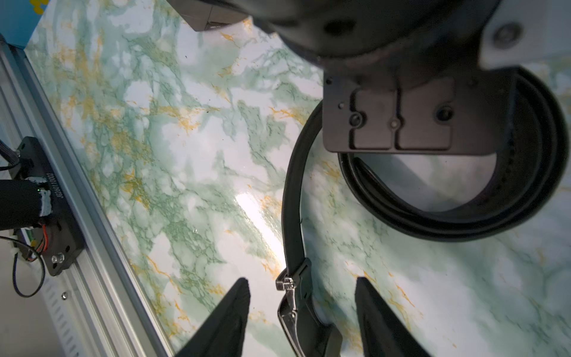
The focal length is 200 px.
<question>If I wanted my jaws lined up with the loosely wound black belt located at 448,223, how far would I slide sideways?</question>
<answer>94 millimeters right</answer>
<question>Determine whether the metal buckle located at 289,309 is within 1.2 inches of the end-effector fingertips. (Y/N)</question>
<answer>N</answer>
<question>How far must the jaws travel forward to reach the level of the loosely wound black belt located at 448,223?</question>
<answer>37 millimeters</answer>
